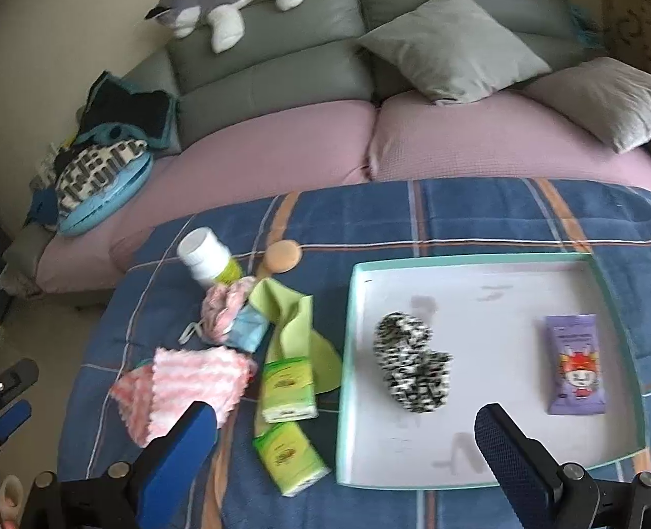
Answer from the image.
How do the tan round sponge at 281,254 and the purple packet at 576,363 compare, which is closer to the camera?
a: the purple packet b: the tan round sponge
a

The spot at 455,236 and the black-and-white spotted scrunchie at 411,365: which of them is farther from the lens?
a: the black-and-white spotted scrunchie at 411,365 b: the spot at 455,236
b

Depth to the spot at 495,202, please.
a: 40 cm b: 58 cm
a

